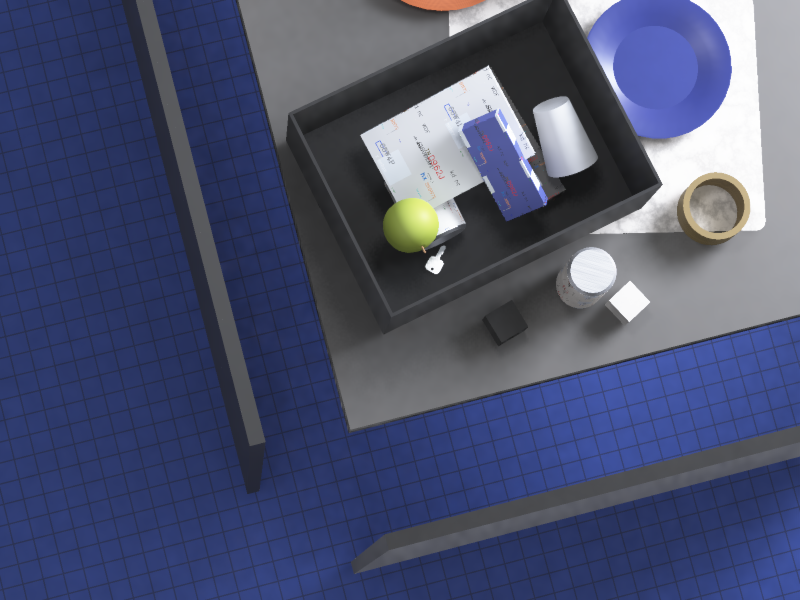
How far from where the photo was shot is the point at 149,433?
12.557 ft

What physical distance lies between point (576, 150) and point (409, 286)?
0.296 meters

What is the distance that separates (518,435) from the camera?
3866 millimetres

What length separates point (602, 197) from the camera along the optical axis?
3308mm

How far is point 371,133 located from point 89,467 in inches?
36.00

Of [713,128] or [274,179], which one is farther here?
[274,179]

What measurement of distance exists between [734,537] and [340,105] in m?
1.103

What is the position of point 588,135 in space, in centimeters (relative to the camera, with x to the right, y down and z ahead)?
(26.1, -22.8, 331.9)

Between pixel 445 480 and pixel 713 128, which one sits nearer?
pixel 713 128

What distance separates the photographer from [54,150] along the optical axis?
12.742 feet

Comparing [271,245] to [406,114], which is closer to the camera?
[406,114]

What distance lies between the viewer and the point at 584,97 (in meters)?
3.311

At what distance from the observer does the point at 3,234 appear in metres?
3.858

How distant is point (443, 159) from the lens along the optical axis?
10.452 feet

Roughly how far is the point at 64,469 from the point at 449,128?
1003mm

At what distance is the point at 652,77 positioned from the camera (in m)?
3.336

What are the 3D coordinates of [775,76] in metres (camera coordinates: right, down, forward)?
(0.526, -0.313, 3.353)
